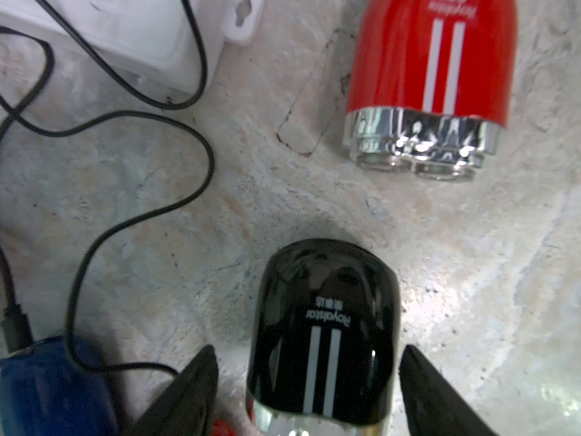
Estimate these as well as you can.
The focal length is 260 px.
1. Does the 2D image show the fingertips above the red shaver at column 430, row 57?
no
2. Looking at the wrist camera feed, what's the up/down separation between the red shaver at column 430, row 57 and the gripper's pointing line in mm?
89 up
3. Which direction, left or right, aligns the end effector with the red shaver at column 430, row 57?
right
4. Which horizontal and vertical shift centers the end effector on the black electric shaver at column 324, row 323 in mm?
5 right; 19 up
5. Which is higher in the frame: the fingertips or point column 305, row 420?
the fingertips
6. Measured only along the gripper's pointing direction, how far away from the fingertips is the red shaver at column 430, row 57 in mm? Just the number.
35
